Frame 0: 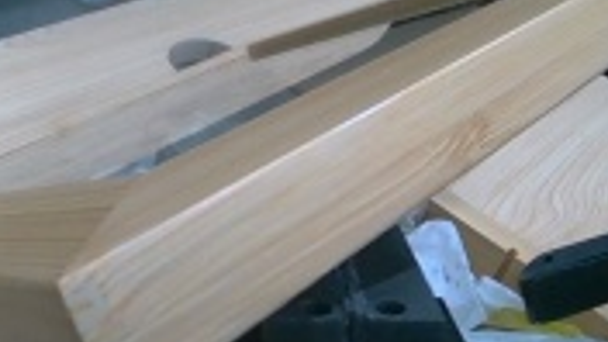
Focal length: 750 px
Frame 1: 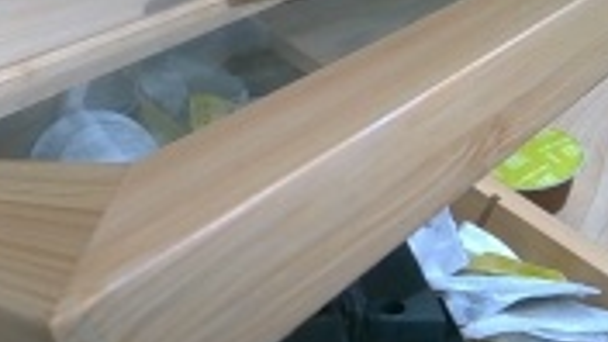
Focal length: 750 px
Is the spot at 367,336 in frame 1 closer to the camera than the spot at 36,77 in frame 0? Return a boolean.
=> true
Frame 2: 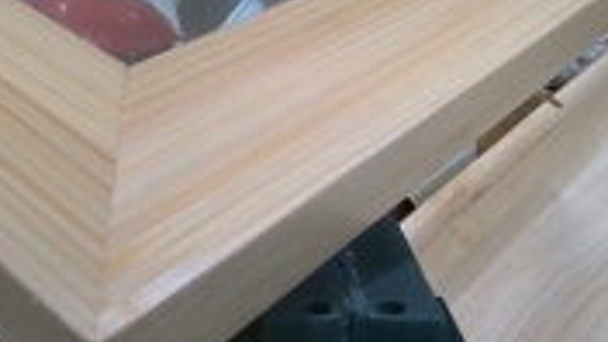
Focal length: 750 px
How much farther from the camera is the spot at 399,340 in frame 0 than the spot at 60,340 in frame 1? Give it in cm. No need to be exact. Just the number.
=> 3
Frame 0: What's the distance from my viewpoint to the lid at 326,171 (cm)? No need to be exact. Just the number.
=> 8
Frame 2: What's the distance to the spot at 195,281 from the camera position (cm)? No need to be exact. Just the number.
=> 6
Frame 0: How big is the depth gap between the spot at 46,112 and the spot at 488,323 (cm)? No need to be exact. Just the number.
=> 16
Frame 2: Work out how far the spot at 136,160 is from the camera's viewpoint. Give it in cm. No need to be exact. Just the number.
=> 7
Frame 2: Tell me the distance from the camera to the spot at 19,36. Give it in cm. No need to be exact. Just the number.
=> 8
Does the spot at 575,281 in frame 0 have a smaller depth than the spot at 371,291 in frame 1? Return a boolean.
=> false
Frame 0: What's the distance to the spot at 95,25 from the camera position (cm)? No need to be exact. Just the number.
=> 50
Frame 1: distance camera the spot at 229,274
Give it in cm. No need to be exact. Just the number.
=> 7
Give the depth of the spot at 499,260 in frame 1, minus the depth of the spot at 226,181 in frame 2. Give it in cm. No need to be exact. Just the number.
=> 20
